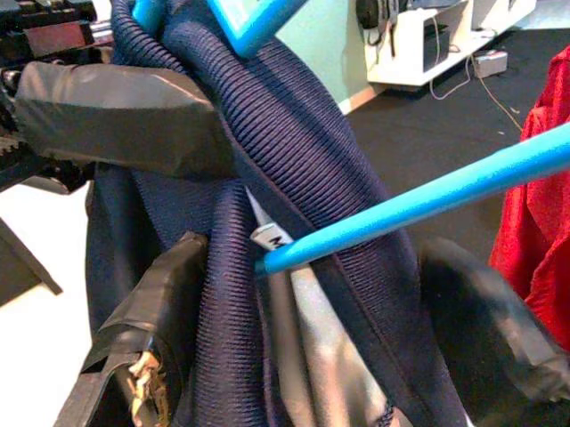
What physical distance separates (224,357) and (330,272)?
3.1cm

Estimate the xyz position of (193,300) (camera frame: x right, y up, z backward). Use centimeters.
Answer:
(-2.1, -2.1, -8.3)

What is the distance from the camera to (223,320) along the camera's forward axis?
0.275 ft

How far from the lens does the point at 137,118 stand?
0.287 feet

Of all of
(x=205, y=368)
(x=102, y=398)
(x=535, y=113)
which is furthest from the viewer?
(x=535, y=113)

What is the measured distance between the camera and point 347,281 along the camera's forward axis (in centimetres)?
8.6

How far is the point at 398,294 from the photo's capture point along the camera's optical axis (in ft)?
0.307

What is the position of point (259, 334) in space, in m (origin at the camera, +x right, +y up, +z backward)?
(-0.006, -0.030, -0.085)

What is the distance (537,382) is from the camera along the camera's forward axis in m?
0.059

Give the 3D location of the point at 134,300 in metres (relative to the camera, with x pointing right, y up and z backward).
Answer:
(-0.031, -0.019, -0.074)

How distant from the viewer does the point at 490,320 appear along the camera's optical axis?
0.070 meters

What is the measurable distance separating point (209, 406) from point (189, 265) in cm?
3.2

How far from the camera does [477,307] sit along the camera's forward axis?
2.90 inches

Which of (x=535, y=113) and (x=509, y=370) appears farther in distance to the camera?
(x=535, y=113)

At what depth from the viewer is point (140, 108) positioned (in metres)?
0.086

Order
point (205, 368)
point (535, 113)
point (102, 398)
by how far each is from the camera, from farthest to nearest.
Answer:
point (535, 113), point (205, 368), point (102, 398)

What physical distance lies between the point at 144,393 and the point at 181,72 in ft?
0.230

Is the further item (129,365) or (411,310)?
(411,310)

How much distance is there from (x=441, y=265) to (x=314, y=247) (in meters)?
0.031

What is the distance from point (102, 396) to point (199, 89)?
0.214 feet

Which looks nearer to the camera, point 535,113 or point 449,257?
point 449,257

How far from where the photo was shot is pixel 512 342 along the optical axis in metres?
0.065
